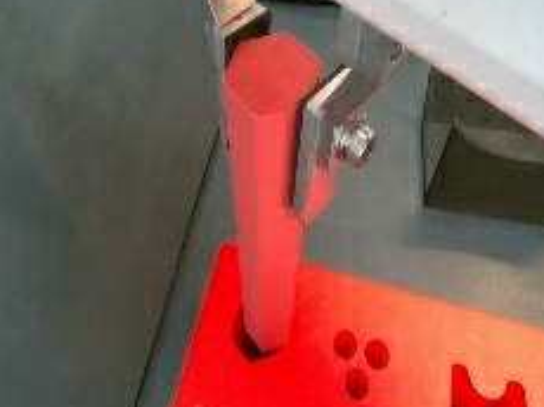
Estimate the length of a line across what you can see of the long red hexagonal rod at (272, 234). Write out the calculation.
True span ≈ 14.8 cm
Opposite edges: (272, 36), (272, 349)
Span in pixels = 349 - 36 = 313 px
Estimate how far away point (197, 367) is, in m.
0.239
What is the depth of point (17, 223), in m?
0.243
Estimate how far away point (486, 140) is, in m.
0.355
